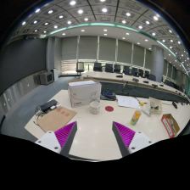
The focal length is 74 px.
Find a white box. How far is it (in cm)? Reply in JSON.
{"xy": [84, 91], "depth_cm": 68.8}
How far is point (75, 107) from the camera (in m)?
0.726
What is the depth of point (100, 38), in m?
4.151
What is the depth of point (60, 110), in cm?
65.8
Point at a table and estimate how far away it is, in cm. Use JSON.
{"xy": [102, 136], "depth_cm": 45.4}
